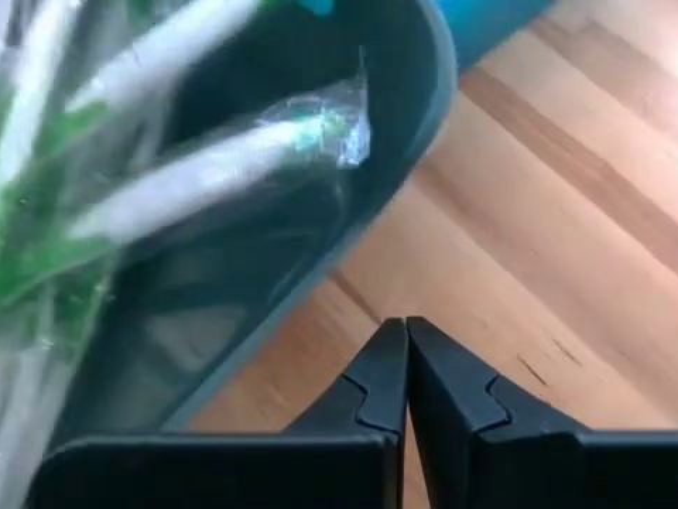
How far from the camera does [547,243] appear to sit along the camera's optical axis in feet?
0.525

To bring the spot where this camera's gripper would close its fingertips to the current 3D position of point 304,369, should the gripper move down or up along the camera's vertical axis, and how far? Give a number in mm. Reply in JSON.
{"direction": "down", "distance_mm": 19}

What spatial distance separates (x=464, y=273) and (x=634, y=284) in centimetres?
6.1

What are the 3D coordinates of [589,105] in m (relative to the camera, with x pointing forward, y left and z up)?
(0.176, -0.101, 0.060)

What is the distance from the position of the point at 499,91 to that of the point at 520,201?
0.157 feet

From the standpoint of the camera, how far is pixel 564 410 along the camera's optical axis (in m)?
0.144

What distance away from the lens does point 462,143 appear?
172mm

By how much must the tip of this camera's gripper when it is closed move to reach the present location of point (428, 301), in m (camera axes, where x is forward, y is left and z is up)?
(0.047, -0.013, 0.002)

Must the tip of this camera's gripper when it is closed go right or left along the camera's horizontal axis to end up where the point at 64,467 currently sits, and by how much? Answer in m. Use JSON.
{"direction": "left", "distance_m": 0.038}

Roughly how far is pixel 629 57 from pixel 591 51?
0.016 meters

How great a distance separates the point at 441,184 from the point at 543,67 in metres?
0.070

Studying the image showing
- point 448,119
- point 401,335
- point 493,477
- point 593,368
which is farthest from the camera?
point 448,119

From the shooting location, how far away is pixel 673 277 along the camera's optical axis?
0.509 feet

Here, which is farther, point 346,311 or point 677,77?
point 677,77

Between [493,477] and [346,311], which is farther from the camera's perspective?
[346,311]

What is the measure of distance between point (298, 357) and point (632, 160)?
146 millimetres

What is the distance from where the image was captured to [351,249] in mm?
161

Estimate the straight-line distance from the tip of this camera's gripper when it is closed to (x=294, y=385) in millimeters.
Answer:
57

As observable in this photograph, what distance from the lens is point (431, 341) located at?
0.087 meters

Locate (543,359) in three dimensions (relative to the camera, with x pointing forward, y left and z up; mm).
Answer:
(148, -68, -35)

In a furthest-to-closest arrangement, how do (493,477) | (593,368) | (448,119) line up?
(448,119) > (593,368) > (493,477)

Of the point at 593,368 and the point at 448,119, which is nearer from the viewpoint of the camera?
the point at 593,368

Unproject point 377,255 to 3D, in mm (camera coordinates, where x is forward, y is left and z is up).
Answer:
(160, -14, 0)

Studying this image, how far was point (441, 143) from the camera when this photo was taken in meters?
0.172

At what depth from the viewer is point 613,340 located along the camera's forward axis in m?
0.149

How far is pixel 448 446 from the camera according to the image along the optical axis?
68 millimetres

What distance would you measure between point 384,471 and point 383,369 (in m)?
0.041
